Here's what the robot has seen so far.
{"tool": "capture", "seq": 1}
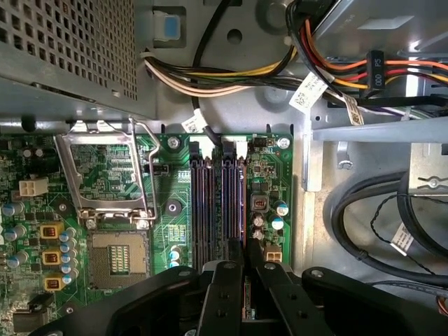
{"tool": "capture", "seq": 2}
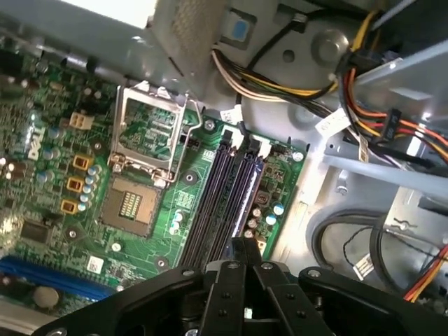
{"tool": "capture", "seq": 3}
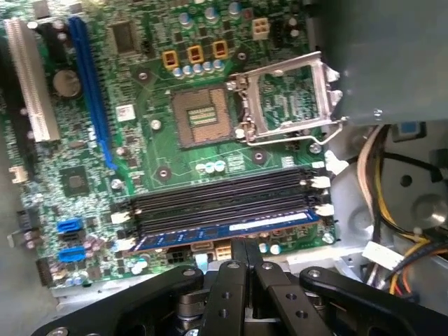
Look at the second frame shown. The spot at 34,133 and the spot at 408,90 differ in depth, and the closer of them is the spot at 408,90.
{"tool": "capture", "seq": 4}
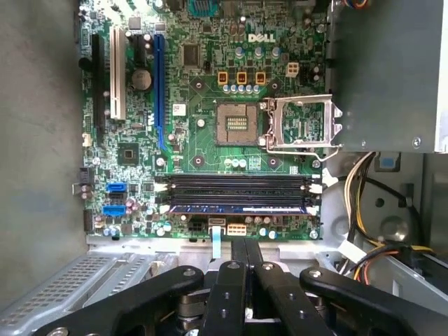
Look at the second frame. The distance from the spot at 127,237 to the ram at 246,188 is 0.104 m.
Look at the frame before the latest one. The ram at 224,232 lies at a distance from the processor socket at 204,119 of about 0.084 m.
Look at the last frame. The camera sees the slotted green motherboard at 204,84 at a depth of 0.274 m.
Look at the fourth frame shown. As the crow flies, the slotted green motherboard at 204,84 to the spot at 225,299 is 0.226 m.
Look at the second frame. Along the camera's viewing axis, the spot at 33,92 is 0.206 m out.
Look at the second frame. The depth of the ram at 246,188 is 0.210 m.
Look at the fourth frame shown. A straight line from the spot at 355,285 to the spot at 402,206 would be 0.232 m long.
